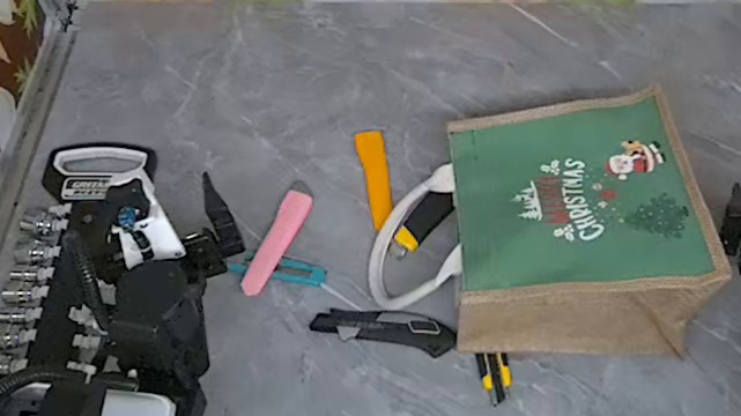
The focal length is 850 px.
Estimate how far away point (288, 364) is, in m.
0.898
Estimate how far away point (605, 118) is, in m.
0.937
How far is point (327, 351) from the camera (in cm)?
90.5
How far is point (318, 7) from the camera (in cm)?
122.8
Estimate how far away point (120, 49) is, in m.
1.183
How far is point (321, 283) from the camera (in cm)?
95.1
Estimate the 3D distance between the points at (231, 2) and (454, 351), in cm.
61.6
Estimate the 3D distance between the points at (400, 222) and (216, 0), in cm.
48.3
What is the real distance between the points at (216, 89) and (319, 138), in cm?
16.0
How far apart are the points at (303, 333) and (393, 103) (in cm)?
32.9
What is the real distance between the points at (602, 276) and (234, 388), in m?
0.398
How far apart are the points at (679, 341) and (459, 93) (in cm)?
42.4
